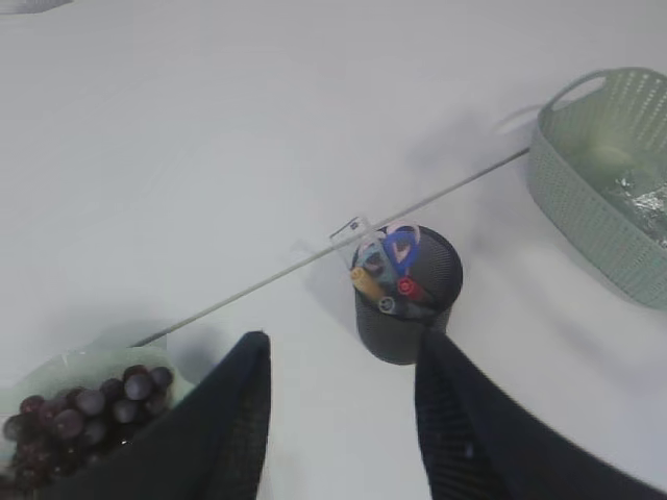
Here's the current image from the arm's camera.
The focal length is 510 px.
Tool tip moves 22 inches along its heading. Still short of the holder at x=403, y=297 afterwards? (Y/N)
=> N.
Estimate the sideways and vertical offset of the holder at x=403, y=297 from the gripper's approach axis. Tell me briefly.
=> You'd move 1.8 inches right and 4.1 inches down.
